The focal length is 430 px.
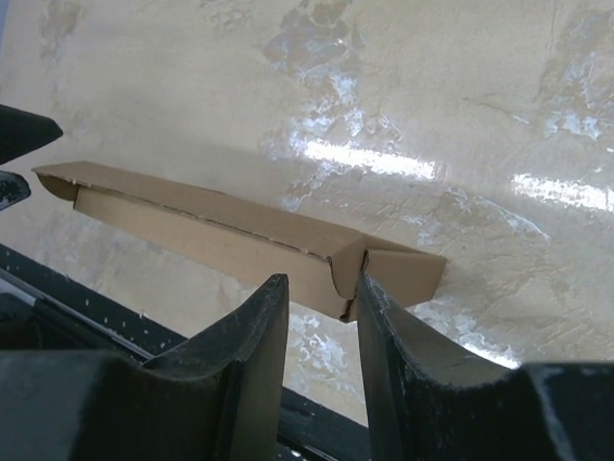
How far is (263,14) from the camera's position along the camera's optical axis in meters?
0.373

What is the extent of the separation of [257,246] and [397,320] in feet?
0.293

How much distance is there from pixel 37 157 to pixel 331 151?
1.380ft

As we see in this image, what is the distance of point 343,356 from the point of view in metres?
0.311

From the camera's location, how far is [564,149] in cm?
24.6

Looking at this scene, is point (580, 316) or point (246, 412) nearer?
point (246, 412)

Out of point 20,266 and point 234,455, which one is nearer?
point 234,455

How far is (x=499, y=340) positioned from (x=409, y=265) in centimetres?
9.4

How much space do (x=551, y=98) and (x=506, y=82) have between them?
2.9 cm

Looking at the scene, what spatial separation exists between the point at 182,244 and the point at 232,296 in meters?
0.168

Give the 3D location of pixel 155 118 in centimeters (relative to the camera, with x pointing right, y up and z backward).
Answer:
(-15.2, 11.3, -43.5)

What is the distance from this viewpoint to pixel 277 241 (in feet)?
0.550

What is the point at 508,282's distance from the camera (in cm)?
25.7

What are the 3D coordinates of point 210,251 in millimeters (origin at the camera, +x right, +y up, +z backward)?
(-44, -9, -196)

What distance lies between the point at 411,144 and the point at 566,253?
0.120 m

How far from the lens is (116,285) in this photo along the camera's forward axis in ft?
1.470

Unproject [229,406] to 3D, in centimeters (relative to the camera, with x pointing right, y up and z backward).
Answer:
(-1.1, -2.6, -6.3)

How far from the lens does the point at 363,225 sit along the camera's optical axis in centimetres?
31.0

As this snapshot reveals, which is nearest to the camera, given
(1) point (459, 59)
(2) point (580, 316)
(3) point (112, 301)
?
(2) point (580, 316)

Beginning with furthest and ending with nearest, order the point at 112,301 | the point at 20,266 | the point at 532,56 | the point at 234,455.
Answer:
the point at 20,266 → the point at 112,301 → the point at 532,56 → the point at 234,455

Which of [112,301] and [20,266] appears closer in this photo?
[112,301]

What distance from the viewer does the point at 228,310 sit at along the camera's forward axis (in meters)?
0.369

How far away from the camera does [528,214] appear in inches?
10.00
